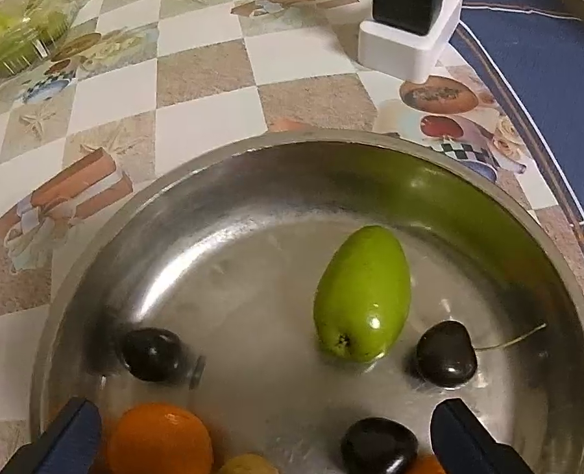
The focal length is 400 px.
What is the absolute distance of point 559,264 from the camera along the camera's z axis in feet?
0.470

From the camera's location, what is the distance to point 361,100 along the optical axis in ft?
0.774

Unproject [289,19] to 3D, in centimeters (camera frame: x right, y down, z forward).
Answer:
(0.1, -17.4, 28.4)

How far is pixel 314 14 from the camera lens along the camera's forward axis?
0.287 meters

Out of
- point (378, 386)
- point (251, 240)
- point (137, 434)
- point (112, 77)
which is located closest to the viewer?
point (137, 434)

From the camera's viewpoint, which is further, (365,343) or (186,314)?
(186,314)

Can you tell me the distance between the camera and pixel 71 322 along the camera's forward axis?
0.148 m

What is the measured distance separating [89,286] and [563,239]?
240mm

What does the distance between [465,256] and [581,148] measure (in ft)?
0.468

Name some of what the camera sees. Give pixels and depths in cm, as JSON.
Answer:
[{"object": "green oval fruit", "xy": [363, 294], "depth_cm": 14.1}, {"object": "steel bowl", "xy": [583, 362], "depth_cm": 12.6}]

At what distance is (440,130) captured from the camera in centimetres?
22.1

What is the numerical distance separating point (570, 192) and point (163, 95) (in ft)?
0.876

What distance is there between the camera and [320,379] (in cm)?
16.0

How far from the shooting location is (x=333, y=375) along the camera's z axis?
0.161 m

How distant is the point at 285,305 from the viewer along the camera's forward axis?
0.176 m

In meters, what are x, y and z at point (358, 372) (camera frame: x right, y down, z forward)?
(0.029, 0.057, 0.160)

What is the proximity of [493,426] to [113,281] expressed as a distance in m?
0.181

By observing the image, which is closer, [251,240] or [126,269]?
[126,269]
